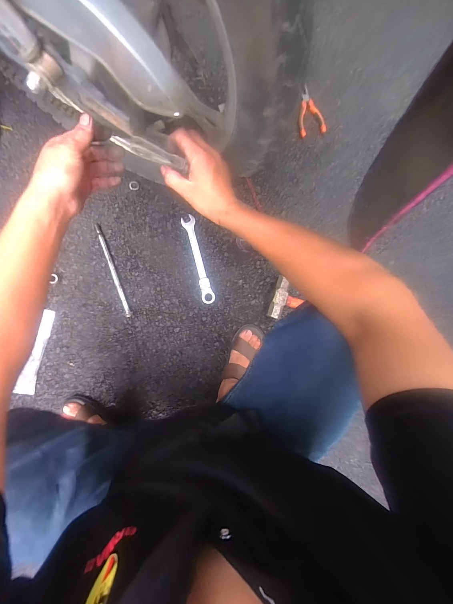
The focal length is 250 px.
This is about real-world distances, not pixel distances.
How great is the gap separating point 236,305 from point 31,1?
598 millimetres

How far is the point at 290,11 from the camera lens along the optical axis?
0.248 meters

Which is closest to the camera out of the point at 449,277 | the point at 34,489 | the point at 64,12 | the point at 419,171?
the point at 419,171

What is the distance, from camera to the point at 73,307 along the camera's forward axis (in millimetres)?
653

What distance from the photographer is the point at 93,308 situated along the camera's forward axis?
0.665 metres

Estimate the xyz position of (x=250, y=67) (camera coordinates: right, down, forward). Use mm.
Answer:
(29, -276, 294)

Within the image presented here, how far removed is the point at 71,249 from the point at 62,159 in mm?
399

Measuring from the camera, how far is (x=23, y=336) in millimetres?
275

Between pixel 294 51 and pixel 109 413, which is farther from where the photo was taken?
pixel 109 413

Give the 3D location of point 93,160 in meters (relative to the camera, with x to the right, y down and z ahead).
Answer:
(-0.204, -0.217, 0.383)

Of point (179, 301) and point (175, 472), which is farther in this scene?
point (179, 301)

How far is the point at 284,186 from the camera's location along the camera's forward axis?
707 millimetres

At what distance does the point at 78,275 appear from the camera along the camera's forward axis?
2.161ft

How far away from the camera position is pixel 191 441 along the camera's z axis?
0.334m

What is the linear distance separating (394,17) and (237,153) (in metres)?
0.787

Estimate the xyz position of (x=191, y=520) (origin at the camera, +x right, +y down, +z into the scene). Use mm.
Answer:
(-24, 151, 173)

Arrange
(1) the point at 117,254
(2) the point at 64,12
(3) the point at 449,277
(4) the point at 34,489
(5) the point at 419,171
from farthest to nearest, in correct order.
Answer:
(3) the point at 449,277, (1) the point at 117,254, (4) the point at 34,489, (2) the point at 64,12, (5) the point at 419,171

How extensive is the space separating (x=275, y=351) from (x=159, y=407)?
1.549ft

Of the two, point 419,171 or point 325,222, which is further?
point 325,222

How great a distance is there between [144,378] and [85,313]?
23.5 cm

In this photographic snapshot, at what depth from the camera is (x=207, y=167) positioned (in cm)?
34.3

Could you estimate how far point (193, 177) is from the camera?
13.89 inches

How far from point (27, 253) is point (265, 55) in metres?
0.342
